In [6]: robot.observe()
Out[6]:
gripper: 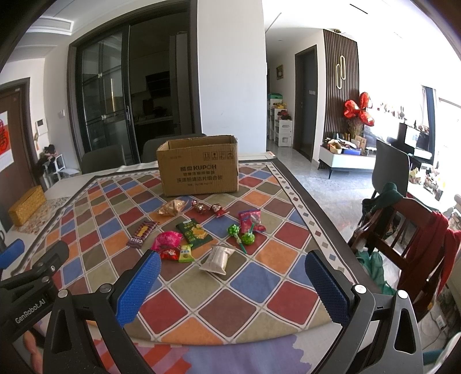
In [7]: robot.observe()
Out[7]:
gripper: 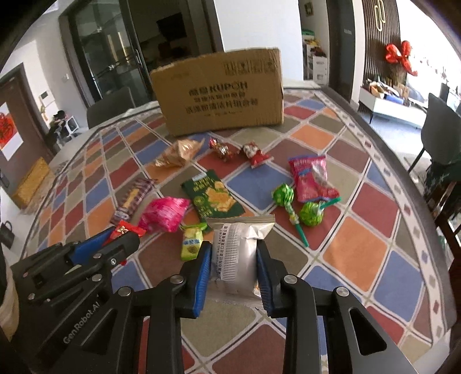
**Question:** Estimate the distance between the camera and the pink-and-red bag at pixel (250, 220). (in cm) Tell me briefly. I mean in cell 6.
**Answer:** The pink-and-red bag at pixel (250, 220) sits about 39.9 centimeters away.

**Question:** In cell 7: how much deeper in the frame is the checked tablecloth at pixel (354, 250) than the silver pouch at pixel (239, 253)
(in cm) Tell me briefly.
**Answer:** The checked tablecloth at pixel (354, 250) is farther by 5.1 centimeters.

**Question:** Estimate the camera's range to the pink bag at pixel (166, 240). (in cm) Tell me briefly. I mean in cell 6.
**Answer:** Close to 33.4 centimeters.

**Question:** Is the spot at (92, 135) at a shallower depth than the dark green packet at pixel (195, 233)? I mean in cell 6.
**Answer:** no

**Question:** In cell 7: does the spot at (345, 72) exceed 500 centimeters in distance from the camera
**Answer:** no

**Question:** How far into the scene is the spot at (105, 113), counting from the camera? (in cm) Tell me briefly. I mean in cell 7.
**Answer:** Roughly 72.3 centimeters from the viewpoint.

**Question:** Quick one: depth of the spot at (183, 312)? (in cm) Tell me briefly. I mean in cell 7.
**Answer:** 6.1 centimeters, roughly.

